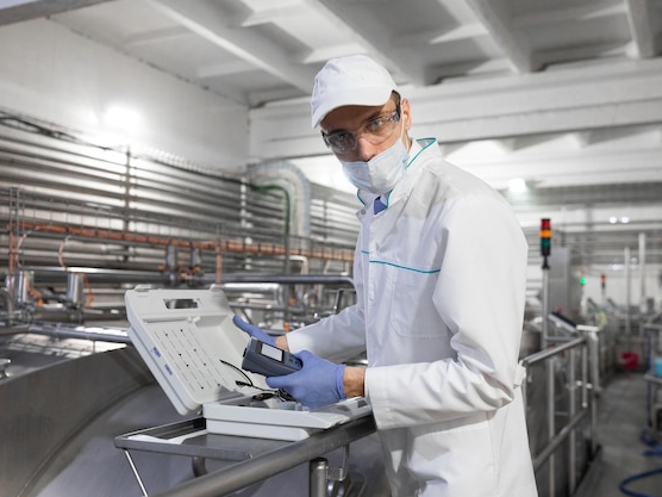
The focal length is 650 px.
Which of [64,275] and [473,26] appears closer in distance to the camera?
[64,275]

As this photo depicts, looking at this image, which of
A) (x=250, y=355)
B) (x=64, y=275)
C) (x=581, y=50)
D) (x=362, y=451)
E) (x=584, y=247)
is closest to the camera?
(x=250, y=355)

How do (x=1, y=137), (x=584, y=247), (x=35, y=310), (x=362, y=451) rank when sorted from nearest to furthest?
(x=362, y=451)
(x=35, y=310)
(x=1, y=137)
(x=584, y=247)

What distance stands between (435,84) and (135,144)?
2.36 metres

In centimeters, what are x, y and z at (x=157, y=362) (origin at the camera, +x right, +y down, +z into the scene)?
(-29, 19, 111)

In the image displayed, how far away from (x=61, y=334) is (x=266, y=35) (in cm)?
339

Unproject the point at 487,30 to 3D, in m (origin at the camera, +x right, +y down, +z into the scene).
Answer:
(0.95, -1.32, 3.94)

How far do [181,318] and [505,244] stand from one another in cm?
63

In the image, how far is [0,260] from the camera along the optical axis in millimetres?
3712

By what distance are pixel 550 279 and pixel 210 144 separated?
3328 mm

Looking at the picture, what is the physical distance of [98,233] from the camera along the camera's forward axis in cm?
382

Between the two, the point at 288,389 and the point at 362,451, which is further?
the point at 362,451

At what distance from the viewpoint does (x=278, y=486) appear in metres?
1.24

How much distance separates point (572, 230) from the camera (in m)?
7.98

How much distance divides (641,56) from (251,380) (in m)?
4.12

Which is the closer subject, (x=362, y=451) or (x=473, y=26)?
(x=362, y=451)

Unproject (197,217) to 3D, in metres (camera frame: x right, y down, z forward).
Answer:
(-1.08, -0.25, 5.24)

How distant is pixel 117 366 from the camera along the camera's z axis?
160 centimetres

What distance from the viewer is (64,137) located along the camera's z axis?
4.14 metres

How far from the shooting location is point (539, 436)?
267 centimetres

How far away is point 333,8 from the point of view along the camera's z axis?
3.77 meters

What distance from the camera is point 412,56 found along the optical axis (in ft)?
15.8

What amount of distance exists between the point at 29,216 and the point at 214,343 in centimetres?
301
